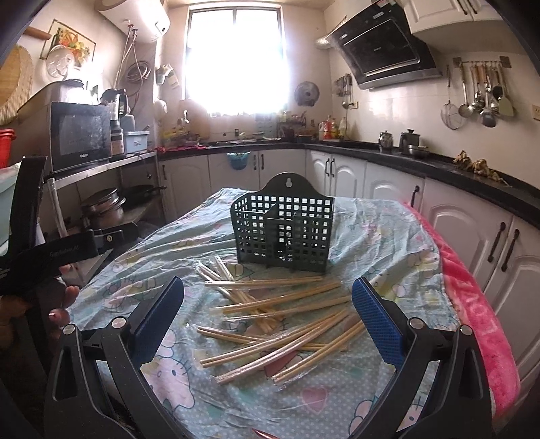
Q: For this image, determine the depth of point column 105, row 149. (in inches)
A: Looks like 26.9 inches.
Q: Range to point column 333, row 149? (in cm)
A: Close to 121.5 centimetres.
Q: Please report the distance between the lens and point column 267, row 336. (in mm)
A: About 236 millimetres.
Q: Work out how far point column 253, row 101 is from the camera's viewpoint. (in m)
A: Point column 253, row 101 sits about 1.974 metres away.
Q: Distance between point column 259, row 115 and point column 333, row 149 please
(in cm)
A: Around 115.5 centimetres, point to point.
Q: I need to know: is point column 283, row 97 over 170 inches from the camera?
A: no
